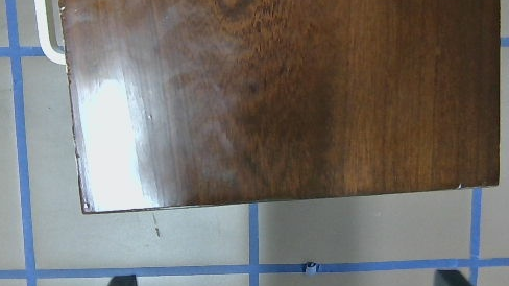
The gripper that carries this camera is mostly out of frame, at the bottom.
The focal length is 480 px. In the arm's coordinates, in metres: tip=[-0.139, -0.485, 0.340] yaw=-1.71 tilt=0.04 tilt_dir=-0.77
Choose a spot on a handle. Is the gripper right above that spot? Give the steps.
Handle: pixel (50, 47)
Going straight down, the gripper lands at: (261, 184)
Gap right in the picture ≈ -0.144 m
Gap up in the picture ≈ 0.089 m
Picture right, in the arm's axes = (cos(yaw), sin(yaw)) = (cos(-1.71), sin(-1.71)) = (-0.139, -0.990)
Picture up, in the arm's axes = (-sin(yaw), cos(yaw)) = (0.990, -0.139)
Move = gap right * picture right + gap up * picture up = -0.144 * (-0.139, -0.990) + 0.089 * (0.990, -0.139) = (0.108, 0.130) m
New position = tip + move = (-0.139, -0.485) + (0.108, 0.130) = (-0.031, -0.355) m
Length of the move = sqrt(0.108^2 + 0.130^2) = 0.169 m
Lined up (within 0.02 m)? 0.169 >= 0.02, so no
